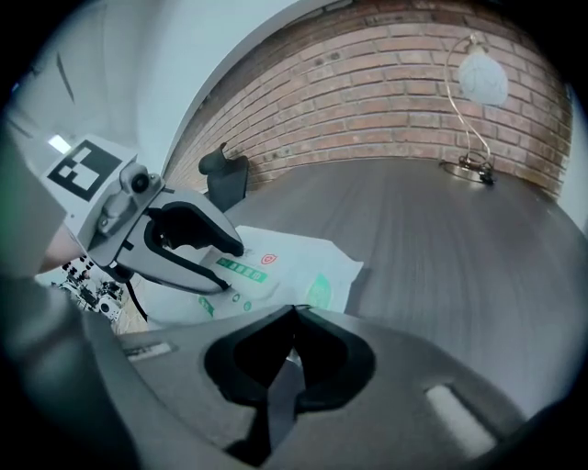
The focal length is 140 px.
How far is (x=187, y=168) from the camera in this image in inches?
60.02

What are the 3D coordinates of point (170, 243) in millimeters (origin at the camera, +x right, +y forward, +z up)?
(-152, 134, -11)

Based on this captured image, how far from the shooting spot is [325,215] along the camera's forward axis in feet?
0.862

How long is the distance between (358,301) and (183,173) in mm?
2655

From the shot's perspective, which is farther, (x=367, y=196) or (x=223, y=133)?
(x=223, y=133)

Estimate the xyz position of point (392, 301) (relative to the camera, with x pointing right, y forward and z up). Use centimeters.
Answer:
(9.6, 11.2, -6.6)

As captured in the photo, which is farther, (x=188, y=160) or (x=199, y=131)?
(x=188, y=160)

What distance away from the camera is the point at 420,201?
21.3 centimetres

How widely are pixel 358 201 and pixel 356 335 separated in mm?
263

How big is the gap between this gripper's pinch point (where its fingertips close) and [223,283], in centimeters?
6.4

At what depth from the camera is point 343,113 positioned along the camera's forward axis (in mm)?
447

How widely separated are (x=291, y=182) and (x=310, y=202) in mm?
218

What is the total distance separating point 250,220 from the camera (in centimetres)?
34.2

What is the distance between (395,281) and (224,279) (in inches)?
7.19

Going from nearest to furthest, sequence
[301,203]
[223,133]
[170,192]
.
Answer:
[170,192] → [301,203] → [223,133]

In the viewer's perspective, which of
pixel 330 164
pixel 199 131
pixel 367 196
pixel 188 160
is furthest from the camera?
pixel 188 160

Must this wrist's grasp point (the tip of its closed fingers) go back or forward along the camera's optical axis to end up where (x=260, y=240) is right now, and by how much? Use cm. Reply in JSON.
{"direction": "forward", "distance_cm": 5.8}

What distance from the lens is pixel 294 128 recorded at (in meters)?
0.594

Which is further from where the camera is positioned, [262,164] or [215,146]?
[215,146]

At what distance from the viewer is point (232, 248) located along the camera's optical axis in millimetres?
144

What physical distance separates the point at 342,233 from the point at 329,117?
1.910 feet

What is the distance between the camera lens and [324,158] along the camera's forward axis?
24.61 inches

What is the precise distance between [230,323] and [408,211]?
28.8cm

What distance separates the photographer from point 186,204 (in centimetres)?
12.4

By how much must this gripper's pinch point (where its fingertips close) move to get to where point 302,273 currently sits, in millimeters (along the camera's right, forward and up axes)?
(14, 23, 16)

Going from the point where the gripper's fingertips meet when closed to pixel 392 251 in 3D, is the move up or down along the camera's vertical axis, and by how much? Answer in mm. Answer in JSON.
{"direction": "up", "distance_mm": 32}

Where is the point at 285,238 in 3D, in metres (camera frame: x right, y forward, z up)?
(-0.012, 0.158, -0.004)
